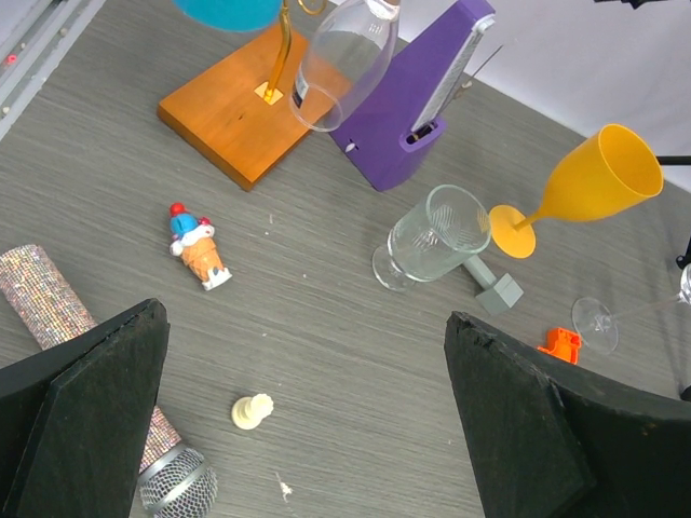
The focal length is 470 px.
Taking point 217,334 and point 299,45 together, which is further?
point 299,45

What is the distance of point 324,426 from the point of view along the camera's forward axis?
1.327ft

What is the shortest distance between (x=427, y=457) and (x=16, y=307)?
363 mm

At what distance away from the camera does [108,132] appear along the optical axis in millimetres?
428

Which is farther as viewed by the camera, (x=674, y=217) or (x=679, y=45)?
(x=674, y=217)

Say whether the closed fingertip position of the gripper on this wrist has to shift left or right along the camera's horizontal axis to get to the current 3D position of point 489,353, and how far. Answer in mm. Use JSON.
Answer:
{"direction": "right", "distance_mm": 47}

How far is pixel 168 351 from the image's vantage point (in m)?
0.38

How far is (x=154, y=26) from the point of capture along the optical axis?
50.1 cm

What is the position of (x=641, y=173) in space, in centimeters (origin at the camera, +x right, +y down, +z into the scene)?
(30.3, -8.8, 49.3)

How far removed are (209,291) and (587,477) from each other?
1.214 ft

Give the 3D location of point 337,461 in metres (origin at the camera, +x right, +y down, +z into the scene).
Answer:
(-0.008, 0.173, 0.397)

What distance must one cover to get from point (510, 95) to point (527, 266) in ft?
1.01

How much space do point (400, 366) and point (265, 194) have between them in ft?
0.72

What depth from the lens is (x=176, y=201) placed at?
42.9 cm

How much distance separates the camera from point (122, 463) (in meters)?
0.11

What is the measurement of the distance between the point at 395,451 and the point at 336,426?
62 mm

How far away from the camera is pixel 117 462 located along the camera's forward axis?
4.15 inches

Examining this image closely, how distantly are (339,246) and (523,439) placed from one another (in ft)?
1.30

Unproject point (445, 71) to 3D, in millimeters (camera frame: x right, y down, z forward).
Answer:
(91, -172, 434)

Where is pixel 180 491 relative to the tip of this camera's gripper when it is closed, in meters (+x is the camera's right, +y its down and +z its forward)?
(-0.095, 0.133, 0.146)

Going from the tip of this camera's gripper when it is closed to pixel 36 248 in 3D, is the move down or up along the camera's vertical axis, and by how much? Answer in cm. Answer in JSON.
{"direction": "up", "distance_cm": 2.6}

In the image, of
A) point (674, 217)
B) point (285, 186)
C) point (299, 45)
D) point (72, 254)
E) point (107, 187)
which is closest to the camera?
point (72, 254)

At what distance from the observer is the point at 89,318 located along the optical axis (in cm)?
33.4

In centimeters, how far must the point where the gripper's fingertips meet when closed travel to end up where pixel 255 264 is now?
29.9

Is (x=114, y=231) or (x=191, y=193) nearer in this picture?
(x=114, y=231)

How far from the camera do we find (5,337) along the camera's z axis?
1.078ft

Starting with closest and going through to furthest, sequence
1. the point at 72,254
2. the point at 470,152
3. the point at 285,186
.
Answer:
the point at 72,254 < the point at 285,186 < the point at 470,152
